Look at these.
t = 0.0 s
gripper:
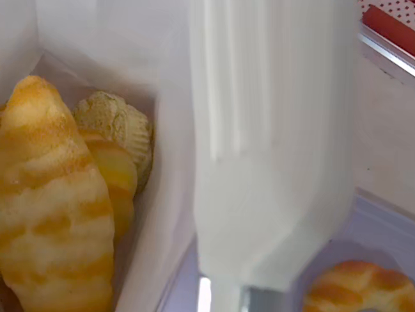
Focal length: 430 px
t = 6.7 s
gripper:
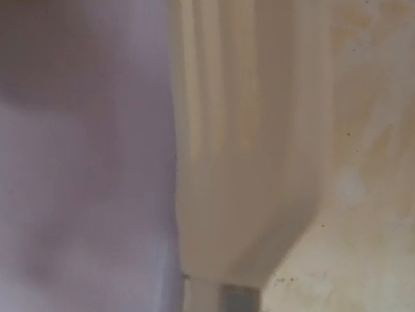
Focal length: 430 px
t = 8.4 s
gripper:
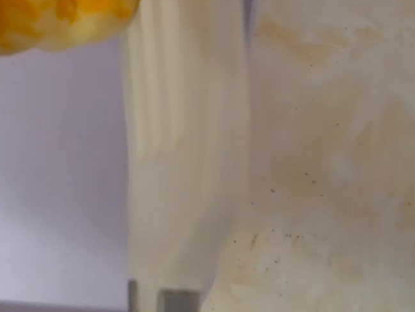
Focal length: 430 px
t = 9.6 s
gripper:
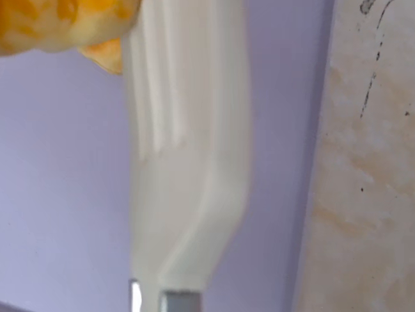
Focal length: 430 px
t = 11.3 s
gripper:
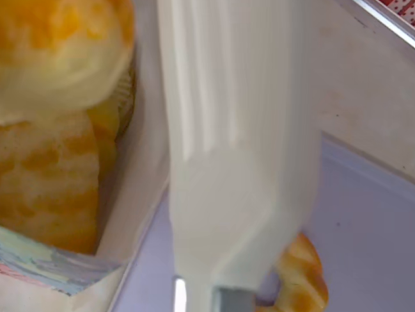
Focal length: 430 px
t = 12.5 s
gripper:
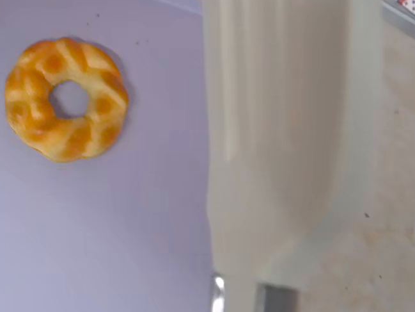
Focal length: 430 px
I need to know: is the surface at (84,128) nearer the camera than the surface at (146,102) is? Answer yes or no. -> Yes.
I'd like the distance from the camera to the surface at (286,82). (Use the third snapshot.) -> 224 millimeters.
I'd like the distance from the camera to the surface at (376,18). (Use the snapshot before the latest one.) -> 537 millimeters.
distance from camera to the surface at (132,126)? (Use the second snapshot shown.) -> 127 millimeters.
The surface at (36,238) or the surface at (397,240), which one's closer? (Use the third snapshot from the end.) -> The surface at (36,238).
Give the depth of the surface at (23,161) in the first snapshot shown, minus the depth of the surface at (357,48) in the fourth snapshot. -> -171 millimeters.
